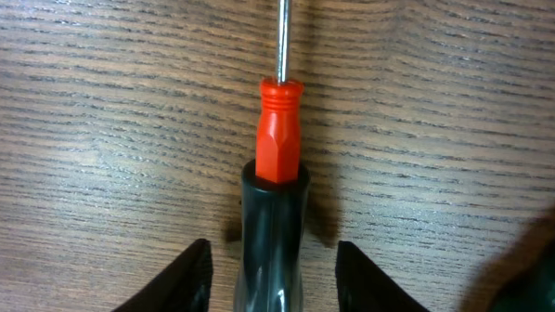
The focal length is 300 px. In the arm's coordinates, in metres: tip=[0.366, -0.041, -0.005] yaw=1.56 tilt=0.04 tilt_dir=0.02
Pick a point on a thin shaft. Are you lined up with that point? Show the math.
Thin shaft: pixel (284, 18)
Spot straight below the gripper: (274, 254)
Error right in the picture ≈ 0.002 m
Error up in the picture ≈ 0.068 m
Picture right, in the arm's axes = (cos(yaw), sin(yaw)) = (cos(1.56), sin(1.56)) = (0.011, 1.000)
Picture up, in the arm's axes = (-sin(yaw), cos(yaw)) = (-1.000, 0.011)
Move = error right × picture right + error up × picture up = 0.002 × (0.011, 1.000) + 0.068 × (-1.000, 0.011) = (-0.068, 0.003) m
Target = tip + move = (0.366, -0.041) + (-0.068, 0.003) = (0.298, -0.038) m
Length of the move = √((-0.068)² + 0.003²) = 0.068 m
Lined up (within 0.02 m)? 0.068 ≥ 0.02, so no
